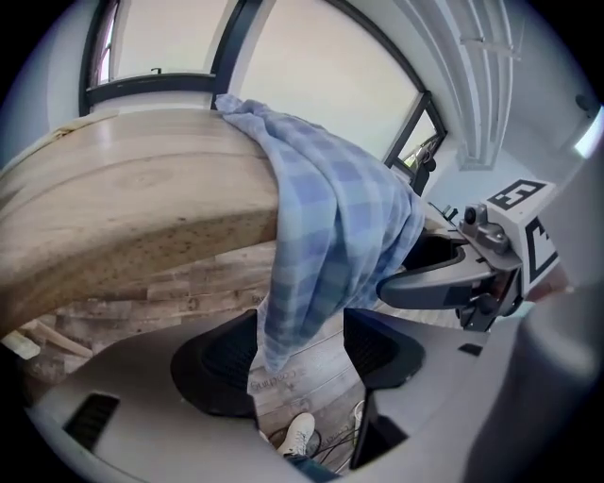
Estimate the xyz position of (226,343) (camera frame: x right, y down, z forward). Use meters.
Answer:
(-0.030, 0.040, 0.044)

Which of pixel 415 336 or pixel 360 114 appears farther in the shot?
pixel 360 114

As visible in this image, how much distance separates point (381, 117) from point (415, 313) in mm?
1871

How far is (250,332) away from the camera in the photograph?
2.42 inches

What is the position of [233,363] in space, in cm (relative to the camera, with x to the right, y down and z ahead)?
(-3.0, 5.3, 4.7)

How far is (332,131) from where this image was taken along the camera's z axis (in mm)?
1003

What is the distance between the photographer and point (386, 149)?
1.313 meters

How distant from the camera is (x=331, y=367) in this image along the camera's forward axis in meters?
0.634

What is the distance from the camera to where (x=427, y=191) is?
177.5cm

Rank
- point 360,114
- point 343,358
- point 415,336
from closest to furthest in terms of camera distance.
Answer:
1. point 415,336
2. point 343,358
3. point 360,114

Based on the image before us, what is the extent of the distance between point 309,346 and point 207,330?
852 millimetres

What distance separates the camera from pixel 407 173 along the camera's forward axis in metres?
1.686

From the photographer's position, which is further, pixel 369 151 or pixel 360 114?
pixel 369 151

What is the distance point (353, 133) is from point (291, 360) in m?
1.739

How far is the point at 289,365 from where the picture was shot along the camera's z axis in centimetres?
59.5

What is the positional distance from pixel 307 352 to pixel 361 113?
5.922ft

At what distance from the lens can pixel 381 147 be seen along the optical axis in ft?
4.185
